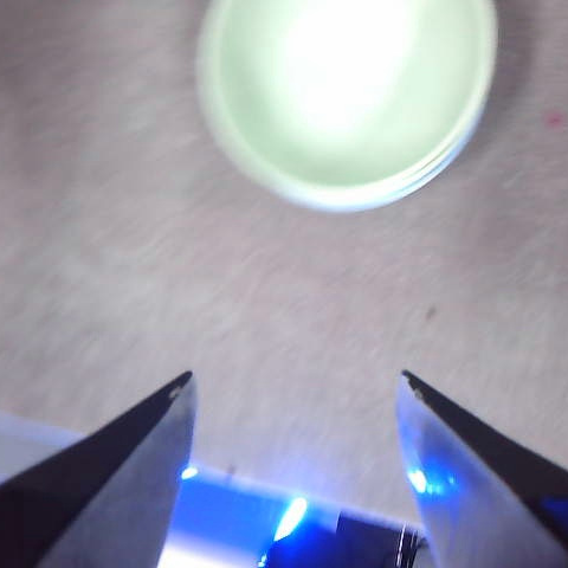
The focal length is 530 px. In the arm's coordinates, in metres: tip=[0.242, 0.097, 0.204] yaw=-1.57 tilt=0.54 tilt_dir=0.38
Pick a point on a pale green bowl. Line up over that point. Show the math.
Pale green bowl: at (340, 101)
Spot straight below the gripper: (364, 364)
Gap right in the picture ~ -0.013 m
Gap up in the picture ~ 0.162 m
Picture right, in the arm's axes = (cos(yaw), sin(yaw)) = (cos(-1.57), sin(-1.57)) = (0.001, -1.000)
Picture up, in the arm's axes = (-sin(yaw), cos(yaw)) = (1.000, 0.001)
Move = gap right * picture right + gap up * picture up = -0.013 * (0.001, -1.000) + 0.162 * (1.000, 0.001) = (0.162, 0.013) m
Target = tip + move = (0.242, 0.097) + (0.162, 0.013) = (0.404, 0.110) m
Length of the move = sqrt(0.162**2 + 0.013**2) = 0.163 m
Lined up already (within 0.02 m)? 0.163 >= 0.02, so no
